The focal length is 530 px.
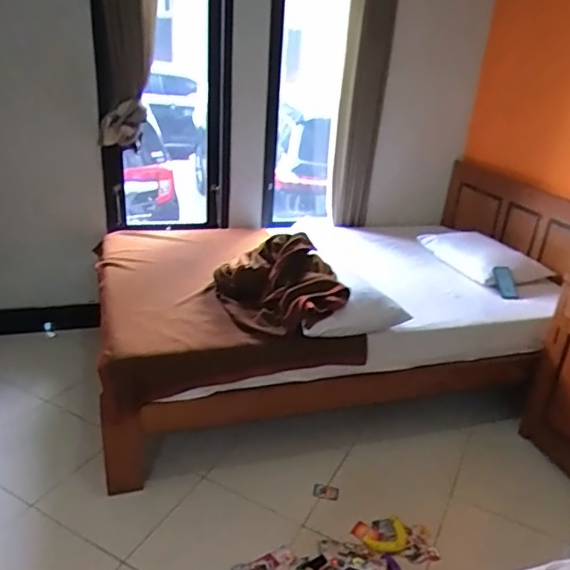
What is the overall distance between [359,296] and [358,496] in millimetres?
716

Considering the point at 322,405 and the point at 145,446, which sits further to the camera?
the point at 322,405

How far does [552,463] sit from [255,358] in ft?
4.12

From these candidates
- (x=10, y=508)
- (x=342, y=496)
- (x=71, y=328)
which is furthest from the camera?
(x=71, y=328)

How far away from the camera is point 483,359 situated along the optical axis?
2.12 meters

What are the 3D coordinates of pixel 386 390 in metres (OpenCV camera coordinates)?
(0.395, 0.410, 2.054)

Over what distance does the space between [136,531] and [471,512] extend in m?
1.13

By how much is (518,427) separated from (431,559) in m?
0.75

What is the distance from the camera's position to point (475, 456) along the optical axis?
6.689ft

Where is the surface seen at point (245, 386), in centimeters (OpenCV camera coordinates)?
(-13.4, 34.9, 181.2)

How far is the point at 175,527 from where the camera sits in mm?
1679

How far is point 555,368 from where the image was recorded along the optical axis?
6.755 feet

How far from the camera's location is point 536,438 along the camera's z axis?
6.984 ft

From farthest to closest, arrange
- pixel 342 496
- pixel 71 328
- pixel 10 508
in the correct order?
pixel 71 328 > pixel 342 496 > pixel 10 508

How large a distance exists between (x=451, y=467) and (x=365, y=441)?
32.9cm

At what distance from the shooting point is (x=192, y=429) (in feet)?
6.19

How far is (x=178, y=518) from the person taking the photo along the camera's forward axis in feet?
5.64

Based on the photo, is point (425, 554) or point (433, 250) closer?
point (425, 554)

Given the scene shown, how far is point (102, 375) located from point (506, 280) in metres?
1.75

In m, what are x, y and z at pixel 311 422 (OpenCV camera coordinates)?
(0.101, 0.526, 2.021)

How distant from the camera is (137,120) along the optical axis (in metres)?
2.59

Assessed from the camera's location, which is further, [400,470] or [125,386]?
[400,470]

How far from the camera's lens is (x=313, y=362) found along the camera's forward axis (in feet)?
6.07
